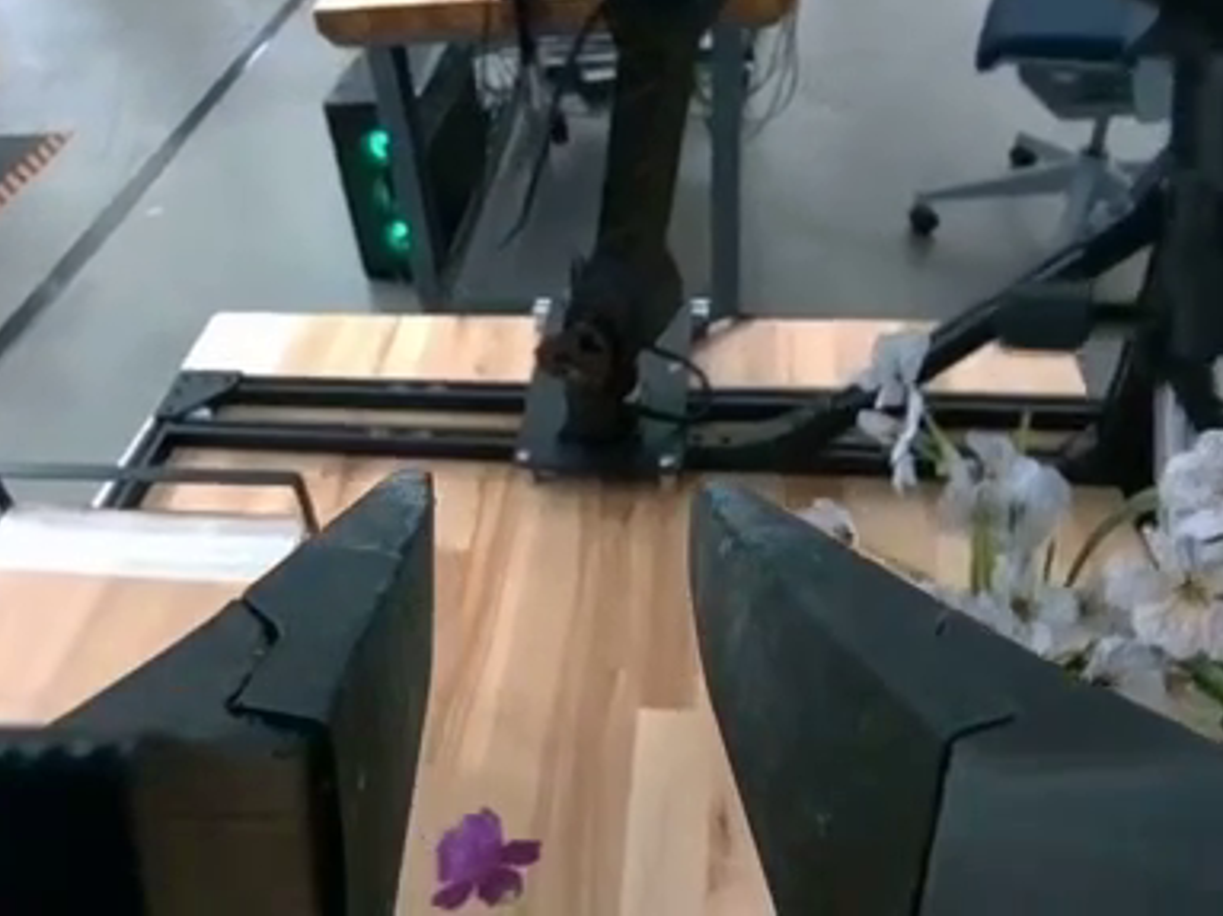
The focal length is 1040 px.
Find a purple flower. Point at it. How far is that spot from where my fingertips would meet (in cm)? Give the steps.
Where the fingertips would meet: pixel (578, 530), depth ≈ 11.0 cm
Purple flower: pixel (486, 863), depth ≈ 32.5 cm
Ahead = object depth − fingertip depth = 32.5 − 11.0 = 21.5 cm
Right of the fingertips ≈ -0.9 cm
Down from the fingertips ≈ 14.3 cm
Straight-line distance = √(ahead² + right² + down²) = √(21.5² + (-0.9)² + 14.3²) = 25.8 cm
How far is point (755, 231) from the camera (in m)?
2.469
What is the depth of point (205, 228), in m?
2.842
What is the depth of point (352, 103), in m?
2.176
